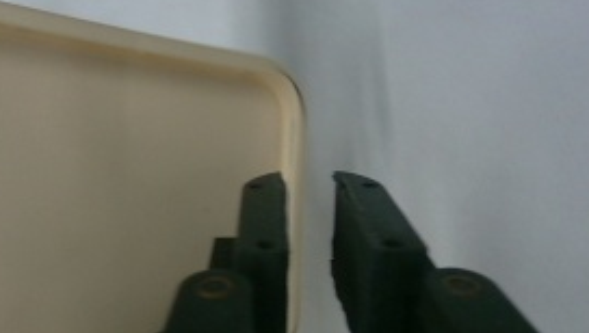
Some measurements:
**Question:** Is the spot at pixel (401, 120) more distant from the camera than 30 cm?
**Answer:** No.

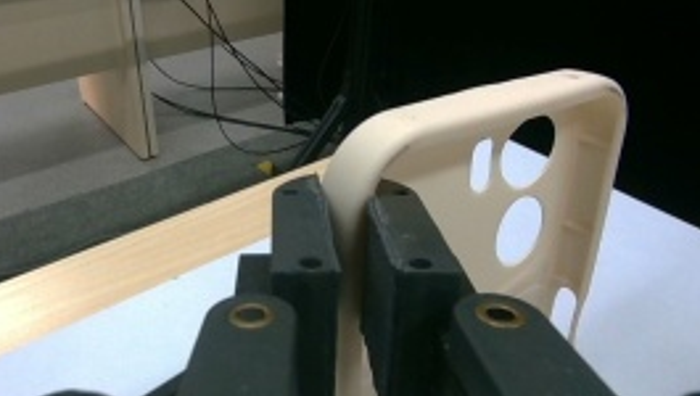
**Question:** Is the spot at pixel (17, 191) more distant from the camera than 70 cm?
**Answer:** Yes.

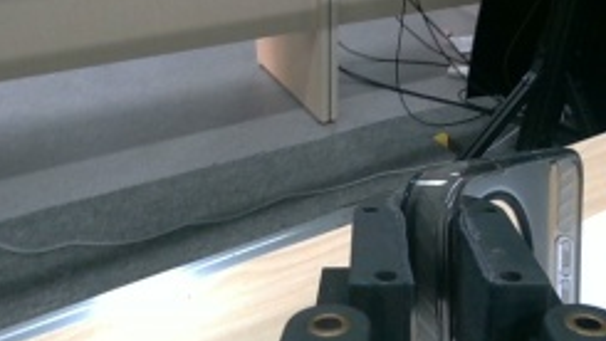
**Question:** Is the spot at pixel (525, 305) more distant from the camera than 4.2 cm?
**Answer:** Yes.

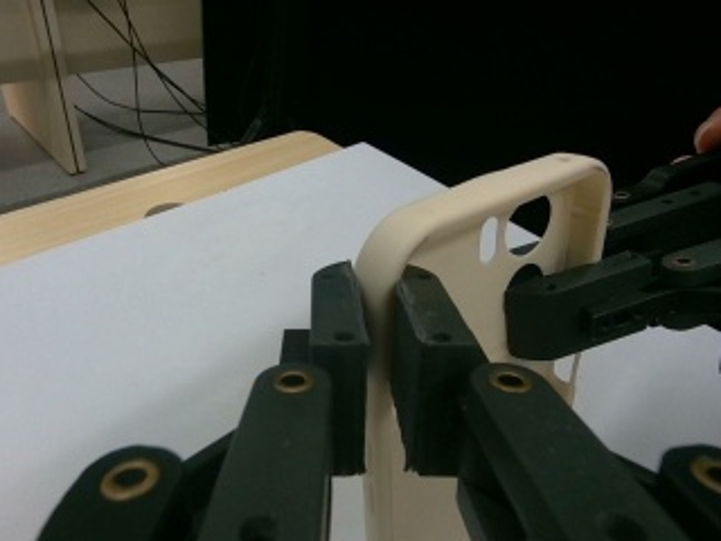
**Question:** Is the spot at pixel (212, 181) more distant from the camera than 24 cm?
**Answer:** Yes.

